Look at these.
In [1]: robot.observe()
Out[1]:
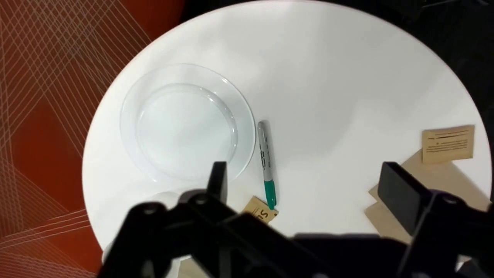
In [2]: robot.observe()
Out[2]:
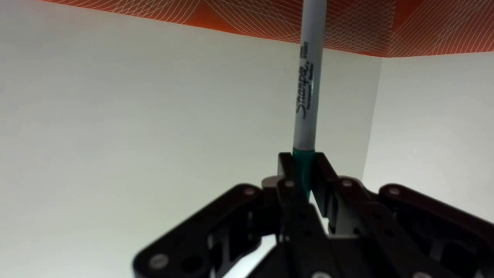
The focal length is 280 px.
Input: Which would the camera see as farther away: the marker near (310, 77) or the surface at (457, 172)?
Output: The surface at (457, 172), by depth.
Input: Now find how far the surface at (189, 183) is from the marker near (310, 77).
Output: Roughly 977 millimeters in a straight line.
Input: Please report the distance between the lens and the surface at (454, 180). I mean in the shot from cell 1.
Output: 392 millimeters or so.
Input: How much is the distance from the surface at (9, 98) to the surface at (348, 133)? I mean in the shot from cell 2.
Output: Approximately 1232 millimeters.
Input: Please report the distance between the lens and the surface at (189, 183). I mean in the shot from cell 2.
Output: 1064 millimeters or so.
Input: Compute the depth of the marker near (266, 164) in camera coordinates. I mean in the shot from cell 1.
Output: I'd estimate 396 millimeters.
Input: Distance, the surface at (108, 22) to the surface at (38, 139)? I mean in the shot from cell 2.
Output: About 409 millimeters apart.
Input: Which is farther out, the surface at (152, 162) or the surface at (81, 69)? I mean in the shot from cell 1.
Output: Looks like the surface at (81, 69).
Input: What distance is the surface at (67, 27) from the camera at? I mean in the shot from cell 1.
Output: 582 millimeters or so.
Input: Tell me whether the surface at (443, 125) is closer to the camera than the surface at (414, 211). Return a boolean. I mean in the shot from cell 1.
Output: false
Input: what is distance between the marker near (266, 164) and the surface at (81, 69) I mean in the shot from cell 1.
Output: About 483 millimeters.
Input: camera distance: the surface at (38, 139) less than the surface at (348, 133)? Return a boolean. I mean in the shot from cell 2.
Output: true
